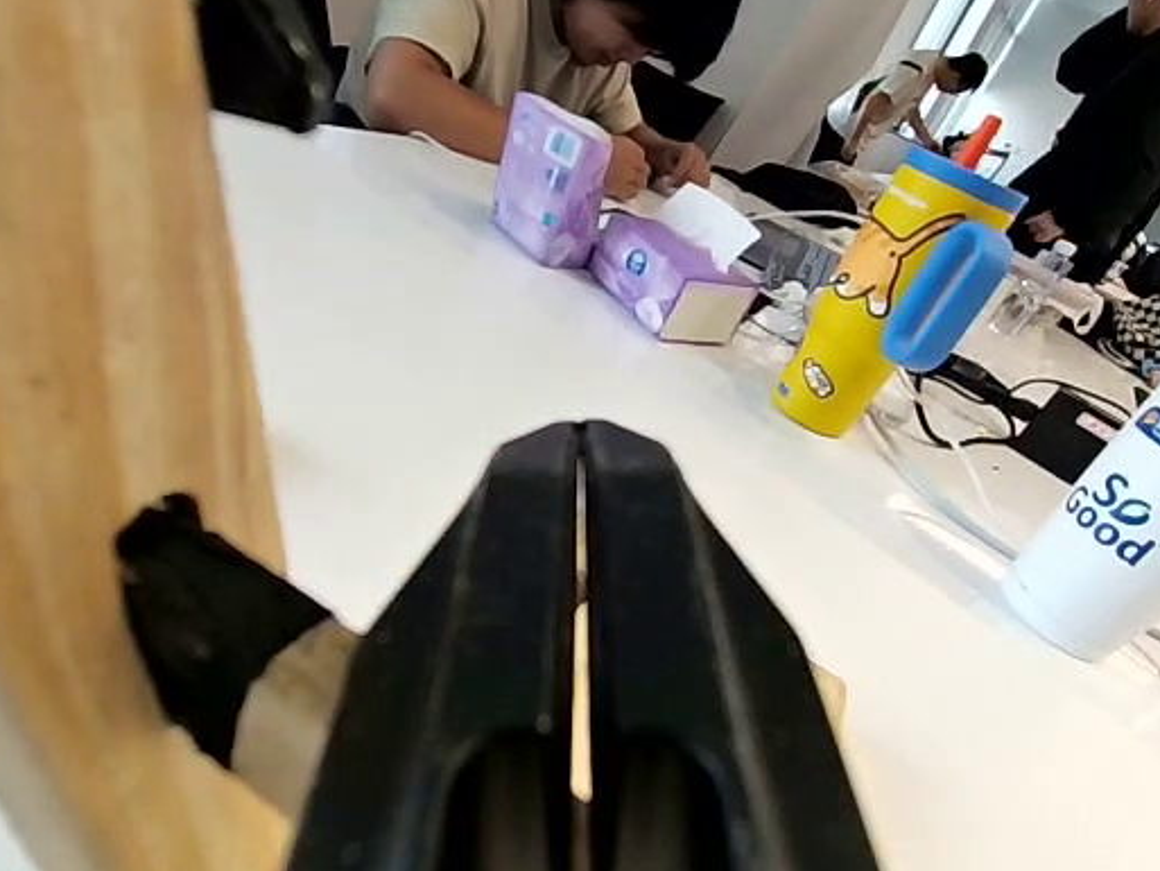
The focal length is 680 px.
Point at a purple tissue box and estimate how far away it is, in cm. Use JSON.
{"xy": [557, 150], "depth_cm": 58.4}
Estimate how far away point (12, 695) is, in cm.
7.8
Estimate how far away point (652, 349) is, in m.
0.556
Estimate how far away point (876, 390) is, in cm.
52.4
